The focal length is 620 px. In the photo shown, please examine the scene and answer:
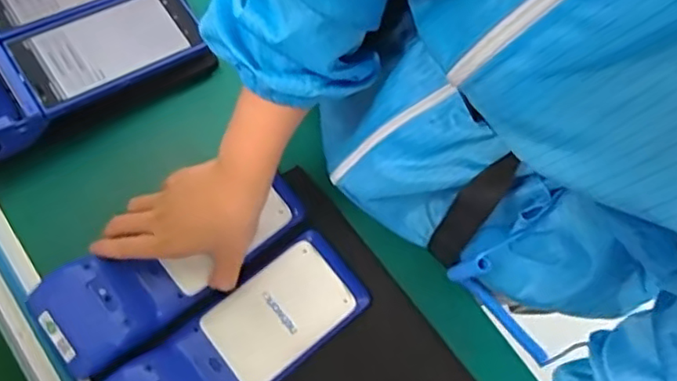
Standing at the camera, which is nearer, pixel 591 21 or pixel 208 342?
pixel 591 21

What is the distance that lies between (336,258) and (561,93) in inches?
12.39

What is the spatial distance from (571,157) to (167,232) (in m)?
0.300

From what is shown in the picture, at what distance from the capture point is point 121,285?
470 millimetres

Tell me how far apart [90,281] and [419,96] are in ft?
0.910

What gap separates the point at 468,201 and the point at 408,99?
0.253 ft

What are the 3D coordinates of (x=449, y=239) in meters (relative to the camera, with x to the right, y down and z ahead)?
(0.079, 0.035, 0.459)

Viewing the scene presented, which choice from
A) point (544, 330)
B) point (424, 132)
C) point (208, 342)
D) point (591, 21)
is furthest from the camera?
point (544, 330)

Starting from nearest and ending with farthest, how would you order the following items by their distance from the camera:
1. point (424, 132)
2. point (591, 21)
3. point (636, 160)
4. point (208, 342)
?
point (591, 21) < point (636, 160) < point (424, 132) < point (208, 342)

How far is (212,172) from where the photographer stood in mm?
449

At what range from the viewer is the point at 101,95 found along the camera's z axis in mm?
520

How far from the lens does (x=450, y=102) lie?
40.2 cm

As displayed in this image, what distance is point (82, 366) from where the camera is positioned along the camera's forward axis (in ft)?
1.467

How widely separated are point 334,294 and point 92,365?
19.4cm

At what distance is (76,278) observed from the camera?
0.457m

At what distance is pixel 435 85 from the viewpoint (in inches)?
16.04

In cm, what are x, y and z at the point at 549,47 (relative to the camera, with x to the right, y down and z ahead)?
(7.5, -5.1, 22.7)

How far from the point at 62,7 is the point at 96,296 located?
0.263 m

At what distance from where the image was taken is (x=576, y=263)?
43.6 centimetres

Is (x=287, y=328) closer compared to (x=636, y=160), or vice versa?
(x=636, y=160)

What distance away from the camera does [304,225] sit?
534mm

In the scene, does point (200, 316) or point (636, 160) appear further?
point (200, 316)

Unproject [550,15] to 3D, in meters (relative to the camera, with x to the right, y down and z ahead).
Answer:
(0.073, -0.060, 0.219)
